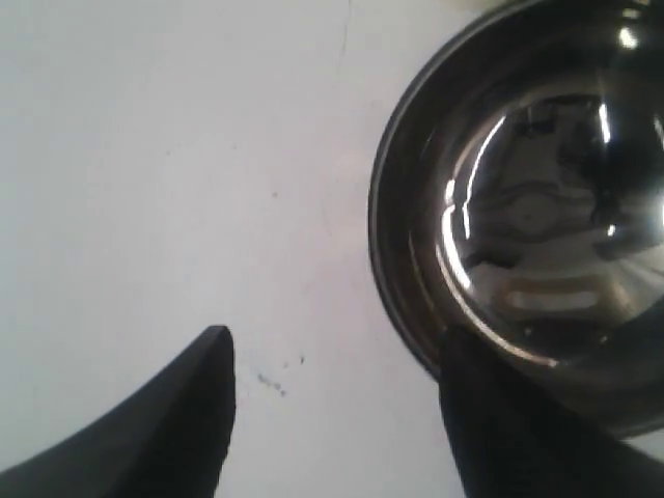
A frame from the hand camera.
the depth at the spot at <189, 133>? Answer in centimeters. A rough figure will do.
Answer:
22
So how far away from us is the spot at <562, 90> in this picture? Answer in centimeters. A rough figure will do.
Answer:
19
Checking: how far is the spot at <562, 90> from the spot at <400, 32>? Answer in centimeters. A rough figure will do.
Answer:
7
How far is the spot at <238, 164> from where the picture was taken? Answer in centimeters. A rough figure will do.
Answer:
22
